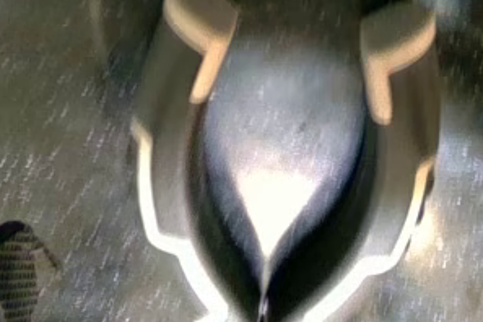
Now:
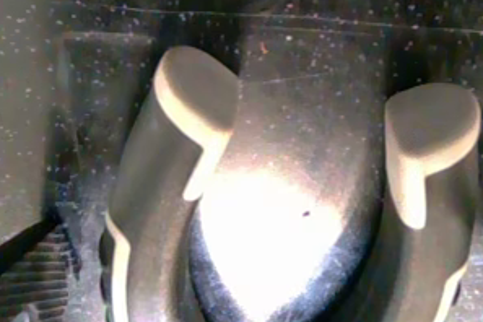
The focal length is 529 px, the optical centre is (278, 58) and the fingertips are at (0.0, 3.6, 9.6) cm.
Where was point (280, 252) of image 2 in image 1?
[283, 163]
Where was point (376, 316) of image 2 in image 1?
[364, 209]
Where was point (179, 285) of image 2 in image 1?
[194, 178]
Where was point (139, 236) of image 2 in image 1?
[160, 136]
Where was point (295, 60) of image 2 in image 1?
out of view
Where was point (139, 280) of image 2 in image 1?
[160, 173]
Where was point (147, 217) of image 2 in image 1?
[164, 117]
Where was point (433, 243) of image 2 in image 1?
[404, 134]
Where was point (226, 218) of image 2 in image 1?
[236, 132]
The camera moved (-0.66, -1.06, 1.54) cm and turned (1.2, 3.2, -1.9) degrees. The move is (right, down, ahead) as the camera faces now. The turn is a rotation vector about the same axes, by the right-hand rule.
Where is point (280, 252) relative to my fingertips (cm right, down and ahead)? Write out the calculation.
Same point in image 1: (283, 163)
Lens distortion: small
Without the rotation = (283, 163) rotated by (-1.2, -3.2, 1.9) degrees = (250, 174)
Shift in y = 174 - 252 = -78 px
Pixels from centre = 174 - 58 = 116 px
Depth = (focal length * move down - pixels from centre * move ahead) / shift = (529 * (-1.06) - 116 * 1.54) / (-78) = (-560.74 - 178.64) / (-78) = -739.38 / (-78) = 9.5 cm
Right of the camera = (x - centre x) * depth / focal length = (280 - 278) * 9.5 / 529 = 0.0 cm
Down from the camera = (y - centre y) * depth / focal length = (252 - 58) * 9.5 / 529 = 3.5 cm
Offset = (right, down, depth) - fingertips = (0.0, 3.5, 9.5) - (0.0, 3.6, 9.6) = (0.0, -0.1, -0.1) cm
Would the fingertips close on that exact spot? yes
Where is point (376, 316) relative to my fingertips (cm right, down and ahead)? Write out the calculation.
Same point in image 1: (364, 209)
Lens distortion: small
Without the rotation = (364, 209) rotated by (-1.2, -3.2, 1.9) degrees = (329, 222)
Shift in y = 222 - 316 = -94 px
Pixels from centre = 222 - 58 = 164 px
Depth = (focal length * move down - pixels from centre * move ahead) / shift = (529 * (-1.06) - 164 * 1.54) / (-94) = (-560.74 - 252.56) / (-94) = -813.3 / (-94) = 8.7 cm
Right of the camera = (x - centre x) * depth / focal length = (376 - 278) * 8.7 / 529 = 1.6 cm
Down from the camera = (y - centre y) * depth / focal length = (316 - 58) * 8.7 / 529 = 4.2 cm
Offset = (right, down, depth) - fingertips = (1.6, 4.2, 8.7) - (0.0, 3.6, 9.6) = (1.6, 0.6, -0.9) cm
Would the fingertips close on that exact spot? yes
